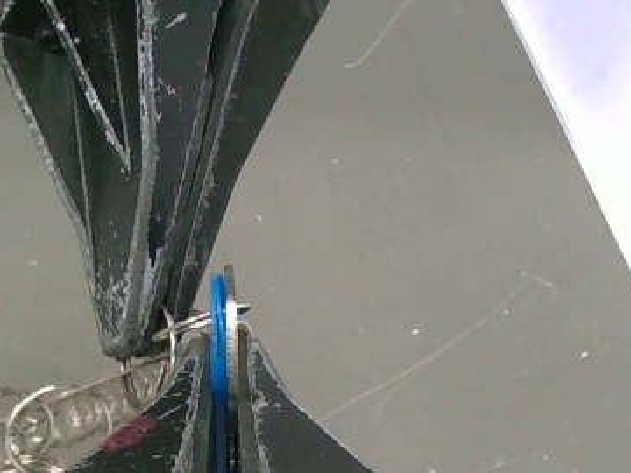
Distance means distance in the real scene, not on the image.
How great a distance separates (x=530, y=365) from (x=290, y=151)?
285 mm

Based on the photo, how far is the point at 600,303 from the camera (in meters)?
0.708

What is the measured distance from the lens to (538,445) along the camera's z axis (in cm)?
58.6

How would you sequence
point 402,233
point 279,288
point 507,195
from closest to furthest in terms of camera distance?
point 279,288 < point 402,233 < point 507,195

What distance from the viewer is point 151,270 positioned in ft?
0.425

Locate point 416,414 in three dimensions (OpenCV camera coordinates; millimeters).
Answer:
(78, 140, 544)

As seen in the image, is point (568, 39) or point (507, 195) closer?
point (507, 195)

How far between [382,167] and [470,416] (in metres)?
0.237

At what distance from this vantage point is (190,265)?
0.440 feet

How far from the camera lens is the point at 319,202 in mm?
601

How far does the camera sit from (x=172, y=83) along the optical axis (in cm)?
11.9

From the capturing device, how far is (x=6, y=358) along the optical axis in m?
0.420

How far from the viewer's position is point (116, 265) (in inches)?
5.29

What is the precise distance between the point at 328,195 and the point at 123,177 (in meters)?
0.479

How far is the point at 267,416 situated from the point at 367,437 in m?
0.437

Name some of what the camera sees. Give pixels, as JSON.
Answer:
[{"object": "blue key", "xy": [216, 296]}]

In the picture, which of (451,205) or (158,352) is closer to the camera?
(158,352)

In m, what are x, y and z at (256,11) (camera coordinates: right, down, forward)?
(-0.011, -0.040, 0.122)
